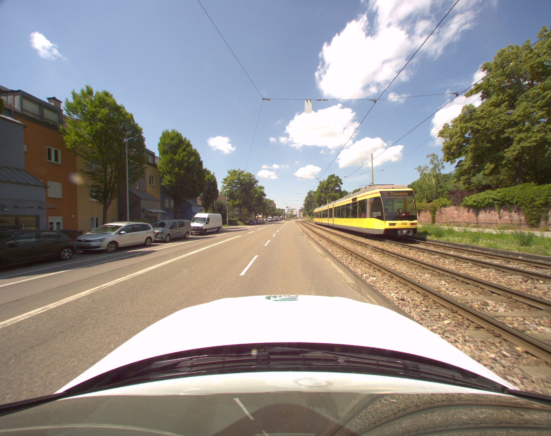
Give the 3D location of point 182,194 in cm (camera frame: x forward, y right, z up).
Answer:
(2797, -1313, 297)

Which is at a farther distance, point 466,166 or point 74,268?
point 466,166

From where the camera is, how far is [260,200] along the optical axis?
6752 centimetres

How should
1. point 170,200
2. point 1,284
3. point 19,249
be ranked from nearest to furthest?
1. point 1,284
2. point 19,249
3. point 170,200

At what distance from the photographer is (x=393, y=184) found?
12.4 m

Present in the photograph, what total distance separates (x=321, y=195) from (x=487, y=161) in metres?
57.8

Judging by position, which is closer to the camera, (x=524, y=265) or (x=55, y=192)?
(x=524, y=265)

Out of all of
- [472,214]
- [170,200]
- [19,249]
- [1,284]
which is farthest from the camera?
[170,200]

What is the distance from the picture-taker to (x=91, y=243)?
11195mm

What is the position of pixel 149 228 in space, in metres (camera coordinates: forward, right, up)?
(15.25, -9.56, -0.88)

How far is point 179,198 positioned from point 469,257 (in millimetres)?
30396

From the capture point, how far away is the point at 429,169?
4528 cm

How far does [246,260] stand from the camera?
750 cm

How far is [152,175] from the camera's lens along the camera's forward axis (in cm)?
2780

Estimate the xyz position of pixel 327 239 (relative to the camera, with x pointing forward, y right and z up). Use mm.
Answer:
(14066, 3289, -1508)

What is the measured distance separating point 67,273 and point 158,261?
245 centimetres

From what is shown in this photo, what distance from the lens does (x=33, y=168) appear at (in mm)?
15032

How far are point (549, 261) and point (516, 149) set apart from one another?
43.9 ft

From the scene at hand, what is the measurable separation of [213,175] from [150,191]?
1387cm

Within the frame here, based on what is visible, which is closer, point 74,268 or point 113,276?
point 113,276

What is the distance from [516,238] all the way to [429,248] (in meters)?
2.80

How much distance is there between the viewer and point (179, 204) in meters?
28.7

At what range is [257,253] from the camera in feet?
30.1
